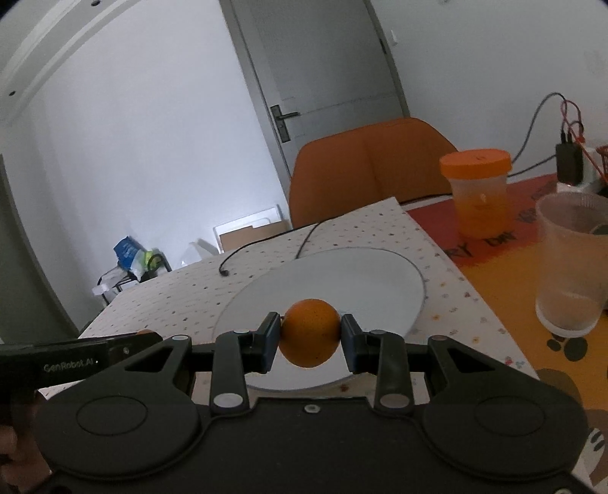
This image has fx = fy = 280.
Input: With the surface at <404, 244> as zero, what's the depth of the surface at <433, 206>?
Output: About 9.9 cm further away.
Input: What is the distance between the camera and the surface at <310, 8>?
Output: Maybe 121.2 cm.
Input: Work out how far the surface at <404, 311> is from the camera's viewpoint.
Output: Close to 22.1 cm.
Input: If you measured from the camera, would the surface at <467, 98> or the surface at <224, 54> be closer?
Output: The surface at <467, 98>, I think.
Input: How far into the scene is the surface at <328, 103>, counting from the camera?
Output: Around 146.2 cm.
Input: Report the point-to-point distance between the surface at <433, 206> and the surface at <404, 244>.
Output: About 15.1 cm apart.
